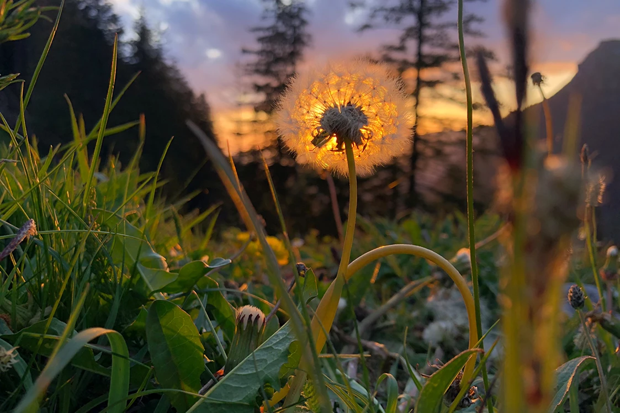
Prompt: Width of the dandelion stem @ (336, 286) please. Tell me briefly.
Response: Best guess: 3 mm.

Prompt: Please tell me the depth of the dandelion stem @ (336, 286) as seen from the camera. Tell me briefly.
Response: Somewhere near 155 mm.

